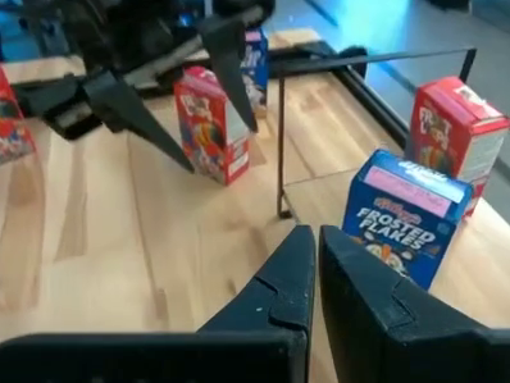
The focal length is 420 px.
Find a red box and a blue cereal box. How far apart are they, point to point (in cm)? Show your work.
Red box: pixel (459, 127), depth ≈ 33.3 cm
Blue cereal box: pixel (408, 203), depth ≈ 26.1 cm
Difference across the image ≈ 8.4 cm
Depth difference = 33.3 - 26.1 = 7.2 cm
Straight-line distance = sqrt(difference across the image^2 + depth difference^2) = sqrt(8.4^2 + 7.2^2) = 11.1 cm
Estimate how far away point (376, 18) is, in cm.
313.8
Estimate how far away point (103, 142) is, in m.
0.561
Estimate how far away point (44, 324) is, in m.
0.364
